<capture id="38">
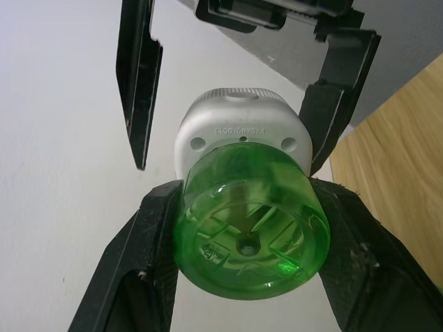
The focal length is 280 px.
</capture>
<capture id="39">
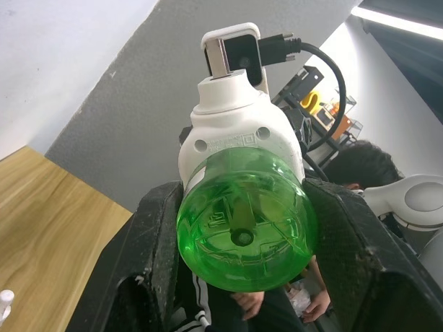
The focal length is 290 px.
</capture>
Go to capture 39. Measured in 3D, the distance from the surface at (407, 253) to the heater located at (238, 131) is sixty-eight millimetres.
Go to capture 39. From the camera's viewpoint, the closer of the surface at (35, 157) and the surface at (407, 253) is the surface at (407, 253).
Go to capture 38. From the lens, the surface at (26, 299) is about one hundred fifty-one millimetres away.
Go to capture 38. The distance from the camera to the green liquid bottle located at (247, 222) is seventy-two millimetres.
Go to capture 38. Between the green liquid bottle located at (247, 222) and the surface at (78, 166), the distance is one hundred ninety millimetres.
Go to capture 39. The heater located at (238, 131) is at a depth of one hundred eleven millimetres.
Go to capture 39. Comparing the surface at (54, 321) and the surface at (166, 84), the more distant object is the surface at (166, 84).
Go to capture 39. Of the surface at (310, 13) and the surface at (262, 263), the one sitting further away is the surface at (310, 13).
